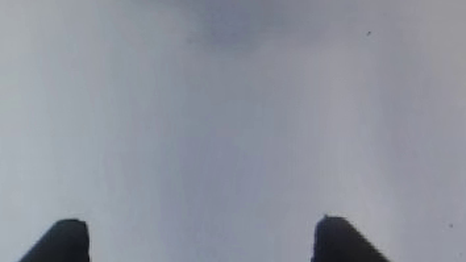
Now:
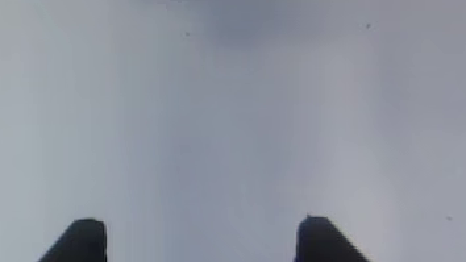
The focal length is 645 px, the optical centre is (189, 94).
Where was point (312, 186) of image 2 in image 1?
[312, 191]
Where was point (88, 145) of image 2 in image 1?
[89, 149]
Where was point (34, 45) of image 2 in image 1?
[36, 49]
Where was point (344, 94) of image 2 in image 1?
[344, 99]
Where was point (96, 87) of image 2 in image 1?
[97, 91]
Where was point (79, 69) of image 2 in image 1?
[80, 73]
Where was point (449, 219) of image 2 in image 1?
[450, 225]
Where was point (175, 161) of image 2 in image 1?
[175, 165]
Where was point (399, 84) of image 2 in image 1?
[400, 90]
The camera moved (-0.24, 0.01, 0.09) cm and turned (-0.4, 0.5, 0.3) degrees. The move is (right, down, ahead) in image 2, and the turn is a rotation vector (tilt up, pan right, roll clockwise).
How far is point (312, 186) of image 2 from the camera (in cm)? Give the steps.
Match in image 1: (312, 191)
Lens distortion: small
Corrected for the turn = (312, 191) rotated by (0.4, -0.5, -0.3) degrees = (307, 186)
Disparity in x = 307 − 312 = -5 px, too small to triangulate
Depth by eye ≈ 29.8 cm
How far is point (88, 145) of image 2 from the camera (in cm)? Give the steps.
Match in image 1: (89, 149)
Lens distortion: small
Corrected for the turn = (89, 149) rotated by (0.4, -0.5, -0.3) degrees = (84, 145)
Disparity in x = 84 − 88 = -4 px, too small to triangulate
Depth by eye ≈ 27.8 cm
